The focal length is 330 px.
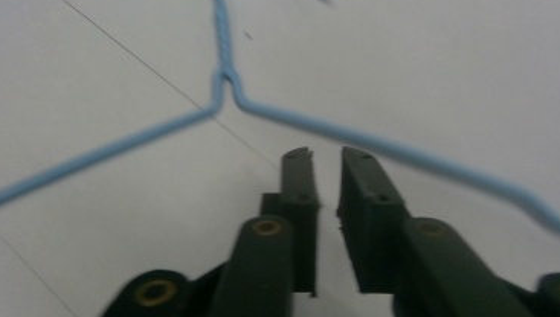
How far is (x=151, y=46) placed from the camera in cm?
16.2

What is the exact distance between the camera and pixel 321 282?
0.126m

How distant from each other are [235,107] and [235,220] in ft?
0.165

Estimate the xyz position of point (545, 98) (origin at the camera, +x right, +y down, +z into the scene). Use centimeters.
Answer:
(12.1, -2.8, 14.5)

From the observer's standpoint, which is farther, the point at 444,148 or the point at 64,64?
the point at 64,64

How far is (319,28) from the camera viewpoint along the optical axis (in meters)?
0.162

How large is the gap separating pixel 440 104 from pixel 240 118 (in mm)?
90

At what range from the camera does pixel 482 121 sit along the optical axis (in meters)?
0.143

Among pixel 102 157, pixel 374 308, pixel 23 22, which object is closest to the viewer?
pixel 374 308

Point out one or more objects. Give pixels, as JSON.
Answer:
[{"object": "hanger wire", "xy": [225, 80]}]

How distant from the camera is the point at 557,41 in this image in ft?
0.503

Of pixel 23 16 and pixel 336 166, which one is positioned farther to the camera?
pixel 23 16

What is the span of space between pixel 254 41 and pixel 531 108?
0.431 ft

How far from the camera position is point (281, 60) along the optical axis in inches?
6.18

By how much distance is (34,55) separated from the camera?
16.4cm

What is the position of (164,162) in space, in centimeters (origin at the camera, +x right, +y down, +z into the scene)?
(-4.9, 0.2, 14.4)

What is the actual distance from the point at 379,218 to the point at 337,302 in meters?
0.067

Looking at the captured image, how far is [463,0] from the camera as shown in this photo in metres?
0.163
